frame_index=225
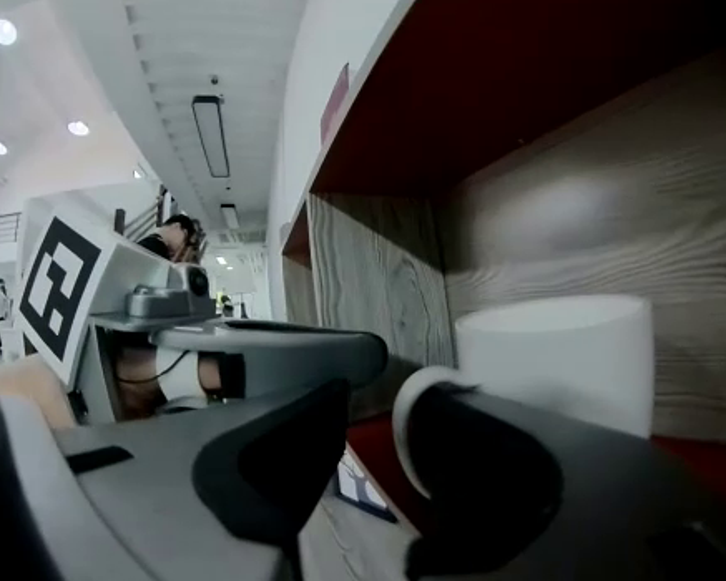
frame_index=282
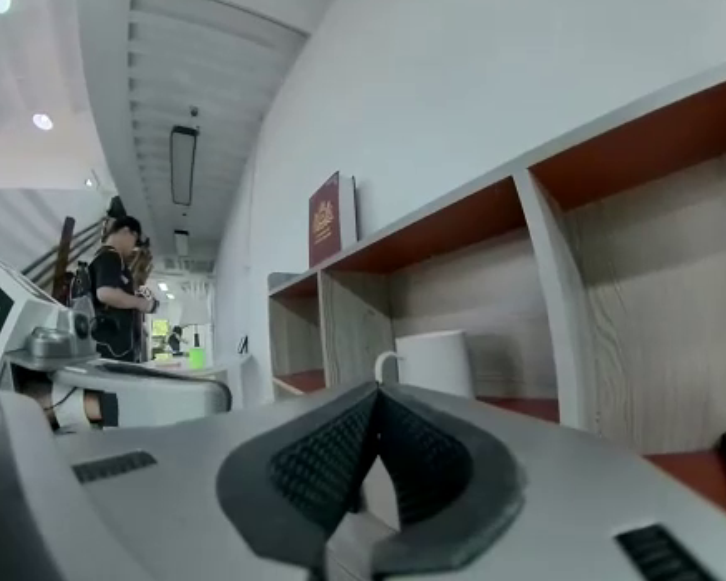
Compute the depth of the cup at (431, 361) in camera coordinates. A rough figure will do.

25 cm.

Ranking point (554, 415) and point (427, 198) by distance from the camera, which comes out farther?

Point (427, 198).

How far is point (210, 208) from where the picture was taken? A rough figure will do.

302 cm.

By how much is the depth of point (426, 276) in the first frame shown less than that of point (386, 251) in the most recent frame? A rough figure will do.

7 cm.

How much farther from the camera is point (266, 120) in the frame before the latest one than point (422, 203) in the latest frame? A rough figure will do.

161 cm.

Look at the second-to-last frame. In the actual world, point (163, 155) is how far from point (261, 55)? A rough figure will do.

160 cm.

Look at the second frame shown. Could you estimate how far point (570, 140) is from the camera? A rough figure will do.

11 cm.

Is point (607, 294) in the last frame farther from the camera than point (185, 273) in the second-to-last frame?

Yes.

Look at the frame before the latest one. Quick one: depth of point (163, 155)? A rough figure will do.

205 cm.

